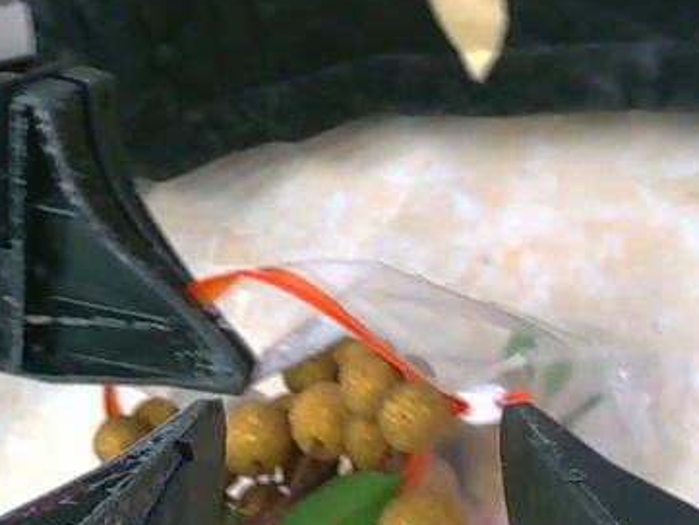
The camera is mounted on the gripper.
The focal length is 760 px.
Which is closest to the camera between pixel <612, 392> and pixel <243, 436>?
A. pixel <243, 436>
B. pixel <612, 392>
A.
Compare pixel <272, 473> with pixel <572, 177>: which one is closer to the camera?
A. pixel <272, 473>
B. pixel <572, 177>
A.
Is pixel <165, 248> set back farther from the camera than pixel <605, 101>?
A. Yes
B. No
B.
